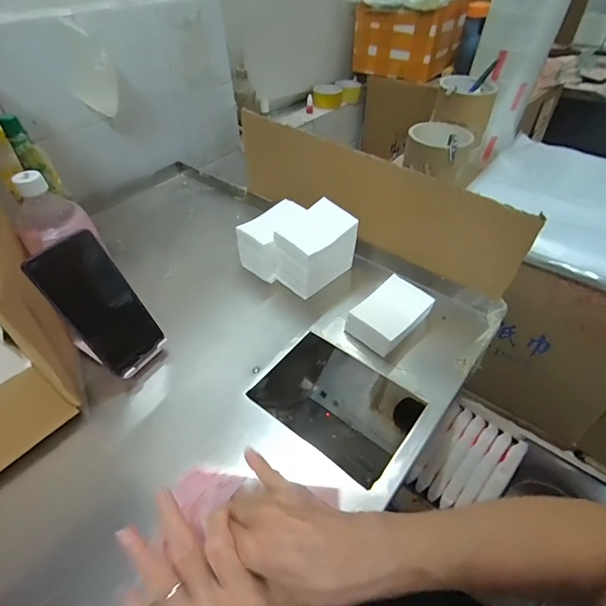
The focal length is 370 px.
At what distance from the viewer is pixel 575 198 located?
605 mm

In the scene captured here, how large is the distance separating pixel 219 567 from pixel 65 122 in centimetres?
70.2

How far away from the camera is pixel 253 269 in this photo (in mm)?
583

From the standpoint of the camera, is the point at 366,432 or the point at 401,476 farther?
the point at 366,432

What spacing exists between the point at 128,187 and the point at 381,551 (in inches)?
29.67

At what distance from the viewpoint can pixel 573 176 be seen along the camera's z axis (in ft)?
2.24

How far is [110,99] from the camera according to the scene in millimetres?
594

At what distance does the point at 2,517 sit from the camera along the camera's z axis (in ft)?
1.28

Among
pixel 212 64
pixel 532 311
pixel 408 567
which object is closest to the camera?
pixel 408 567

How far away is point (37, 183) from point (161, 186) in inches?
15.33

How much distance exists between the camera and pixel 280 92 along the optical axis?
1464 mm

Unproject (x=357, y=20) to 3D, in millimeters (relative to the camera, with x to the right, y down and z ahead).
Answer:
(161, -825, 1088)

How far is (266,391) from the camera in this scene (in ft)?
1.65

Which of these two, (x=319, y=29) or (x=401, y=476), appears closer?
(x=401, y=476)

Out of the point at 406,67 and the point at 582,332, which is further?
the point at 406,67

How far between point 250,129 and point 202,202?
17.9 centimetres

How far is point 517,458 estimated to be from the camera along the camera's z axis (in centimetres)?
42.7

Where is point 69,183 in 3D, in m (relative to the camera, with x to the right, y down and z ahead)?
(-0.415, -0.212, 0.659)

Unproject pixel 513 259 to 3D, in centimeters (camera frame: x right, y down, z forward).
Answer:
(25.7, -5.4, 45.4)

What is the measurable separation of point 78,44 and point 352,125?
92.0 cm

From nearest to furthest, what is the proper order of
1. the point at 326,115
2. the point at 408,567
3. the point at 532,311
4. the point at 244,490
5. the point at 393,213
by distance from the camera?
the point at 408,567, the point at 244,490, the point at 393,213, the point at 532,311, the point at 326,115

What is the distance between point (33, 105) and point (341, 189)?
0.50 meters

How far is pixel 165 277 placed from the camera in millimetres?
595
